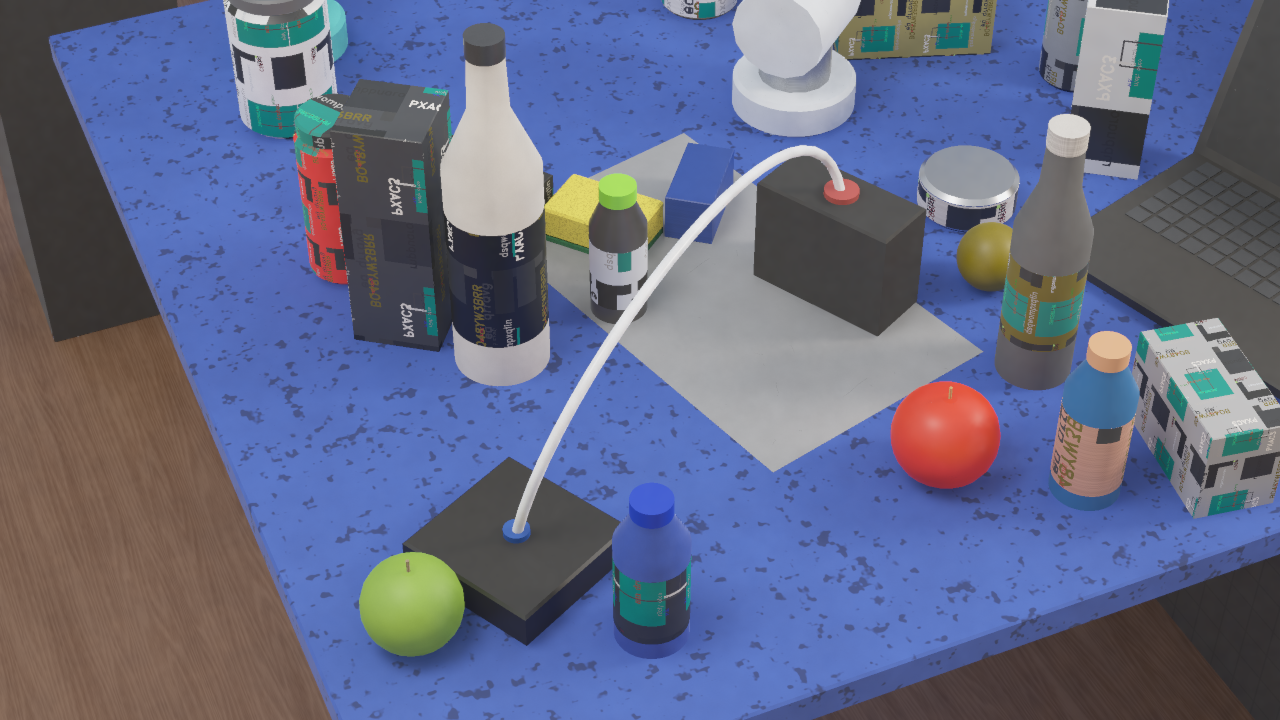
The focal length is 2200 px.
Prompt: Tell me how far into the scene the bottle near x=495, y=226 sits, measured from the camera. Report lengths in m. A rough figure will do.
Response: That's 1.6 m.

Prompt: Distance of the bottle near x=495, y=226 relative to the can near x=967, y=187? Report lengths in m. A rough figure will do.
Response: That's roughly 0.5 m.

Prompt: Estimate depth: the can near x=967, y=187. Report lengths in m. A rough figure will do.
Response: Roughly 1.9 m.

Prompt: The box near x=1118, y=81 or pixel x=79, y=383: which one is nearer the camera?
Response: The box near x=1118, y=81 is the nearer one.

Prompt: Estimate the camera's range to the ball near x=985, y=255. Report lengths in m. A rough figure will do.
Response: It's about 1.8 m away.

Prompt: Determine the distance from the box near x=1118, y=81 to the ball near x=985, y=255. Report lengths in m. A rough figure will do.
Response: Straight line: 0.2 m.

